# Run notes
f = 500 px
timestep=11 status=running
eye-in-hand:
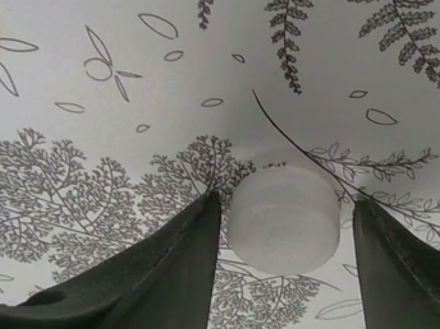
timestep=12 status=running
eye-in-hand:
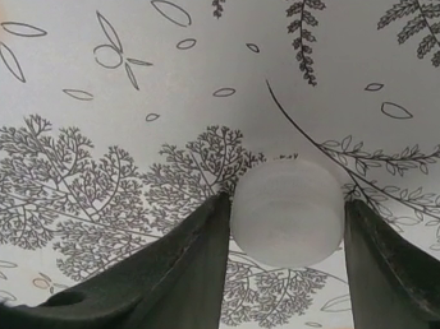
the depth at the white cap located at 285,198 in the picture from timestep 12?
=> 0.133 metres
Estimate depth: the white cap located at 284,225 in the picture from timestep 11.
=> 0.137 metres
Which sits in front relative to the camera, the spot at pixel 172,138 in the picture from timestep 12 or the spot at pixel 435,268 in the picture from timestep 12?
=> the spot at pixel 435,268 in the picture from timestep 12
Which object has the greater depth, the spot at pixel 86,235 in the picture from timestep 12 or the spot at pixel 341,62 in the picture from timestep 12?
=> the spot at pixel 86,235 in the picture from timestep 12
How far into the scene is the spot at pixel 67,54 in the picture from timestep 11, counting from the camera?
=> 0.130 metres
